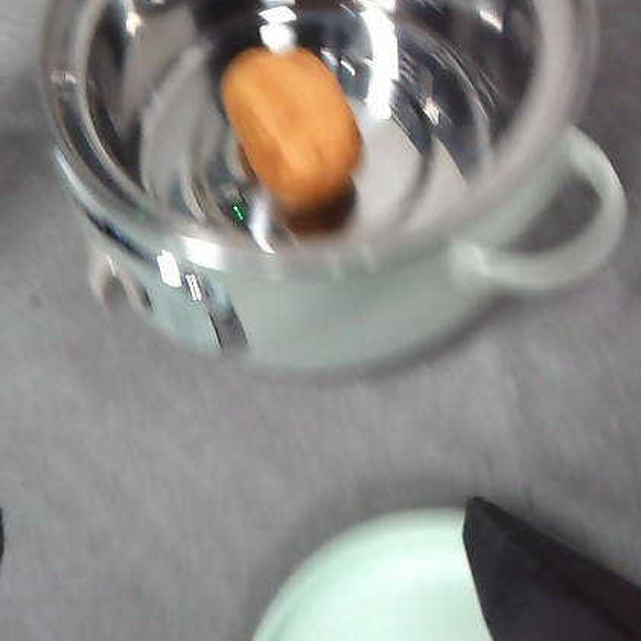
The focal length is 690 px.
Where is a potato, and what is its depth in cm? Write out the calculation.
Position in the image: (294, 130)
Edge pixels: (259, 48), (330, 201)
Span in pixels = √((330 - 259)² + (201 - 48)²) = 169 px
True span ≈ 8.7 cm
Distance from the camera = focal length × true span / span in pixels = 690 × 8.7 / 169 = 35.5 cm
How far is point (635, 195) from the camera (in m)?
0.398
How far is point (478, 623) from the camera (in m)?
0.328
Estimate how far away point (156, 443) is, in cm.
38.5
